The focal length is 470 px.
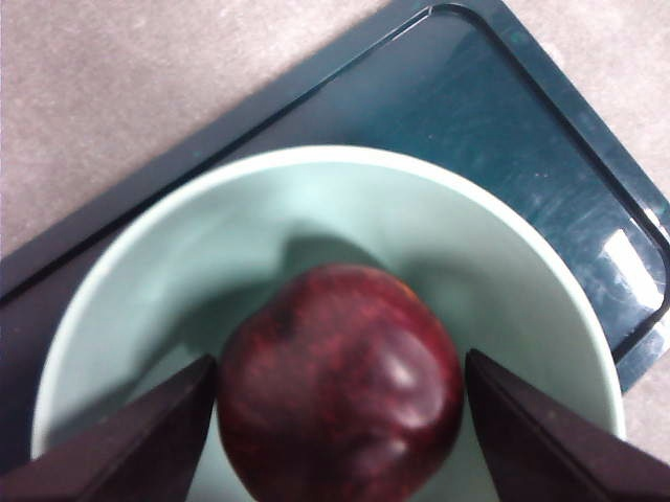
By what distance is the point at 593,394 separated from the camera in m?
0.113

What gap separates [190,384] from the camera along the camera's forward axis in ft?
0.342

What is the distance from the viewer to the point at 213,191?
107 millimetres

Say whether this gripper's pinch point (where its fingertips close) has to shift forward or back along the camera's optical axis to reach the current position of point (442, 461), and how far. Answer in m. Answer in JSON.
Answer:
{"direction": "back", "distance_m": 0.023}

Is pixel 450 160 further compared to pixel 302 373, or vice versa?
pixel 450 160

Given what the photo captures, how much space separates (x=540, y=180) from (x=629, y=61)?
0.072 meters

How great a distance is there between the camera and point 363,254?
15.0 centimetres

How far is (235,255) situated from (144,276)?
0.031m

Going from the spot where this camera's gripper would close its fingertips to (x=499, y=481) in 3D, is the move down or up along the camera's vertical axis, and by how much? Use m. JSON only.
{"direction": "down", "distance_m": 0.020}

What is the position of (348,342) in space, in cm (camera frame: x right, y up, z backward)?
(0.1, -1.9, -9.7)

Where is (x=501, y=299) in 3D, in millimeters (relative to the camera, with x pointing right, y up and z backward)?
(44, -13, -131)

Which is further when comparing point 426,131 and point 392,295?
point 426,131

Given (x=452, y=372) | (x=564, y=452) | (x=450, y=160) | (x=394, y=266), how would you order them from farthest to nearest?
(x=450, y=160) → (x=394, y=266) → (x=452, y=372) → (x=564, y=452)

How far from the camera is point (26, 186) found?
0.507 feet

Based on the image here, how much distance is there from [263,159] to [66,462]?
6.9cm

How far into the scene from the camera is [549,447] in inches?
3.18

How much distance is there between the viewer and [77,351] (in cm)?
9.2

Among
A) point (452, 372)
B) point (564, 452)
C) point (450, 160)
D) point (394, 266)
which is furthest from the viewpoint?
point (450, 160)

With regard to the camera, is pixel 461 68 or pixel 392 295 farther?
pixel 461 68

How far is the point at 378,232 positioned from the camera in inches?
5.57

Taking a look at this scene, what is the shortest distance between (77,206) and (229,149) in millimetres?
52

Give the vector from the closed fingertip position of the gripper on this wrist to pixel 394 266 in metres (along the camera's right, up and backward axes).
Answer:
(0.015, 0.025, -0.029)

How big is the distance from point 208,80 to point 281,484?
13.6 cm

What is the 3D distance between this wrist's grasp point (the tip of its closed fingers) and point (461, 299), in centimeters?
4.3

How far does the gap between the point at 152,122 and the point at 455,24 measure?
0.121 m

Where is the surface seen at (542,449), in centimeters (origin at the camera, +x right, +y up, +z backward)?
(3.5, -3.4, -8.3)

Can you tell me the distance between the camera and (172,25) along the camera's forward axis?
0.171 m
